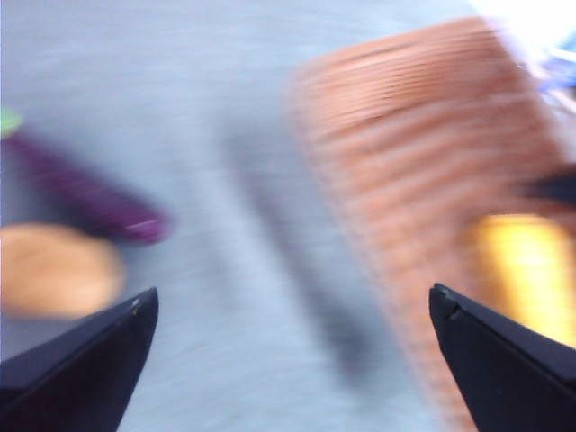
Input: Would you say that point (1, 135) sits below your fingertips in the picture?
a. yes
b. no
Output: b
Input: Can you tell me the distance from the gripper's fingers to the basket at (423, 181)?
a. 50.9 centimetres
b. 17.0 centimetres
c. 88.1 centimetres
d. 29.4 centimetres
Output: d
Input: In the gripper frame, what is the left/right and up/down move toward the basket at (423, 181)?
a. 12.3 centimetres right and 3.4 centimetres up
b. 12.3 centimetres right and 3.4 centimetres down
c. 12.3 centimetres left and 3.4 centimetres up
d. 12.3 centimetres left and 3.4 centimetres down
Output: b
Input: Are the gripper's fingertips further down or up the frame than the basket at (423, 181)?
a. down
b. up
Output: a
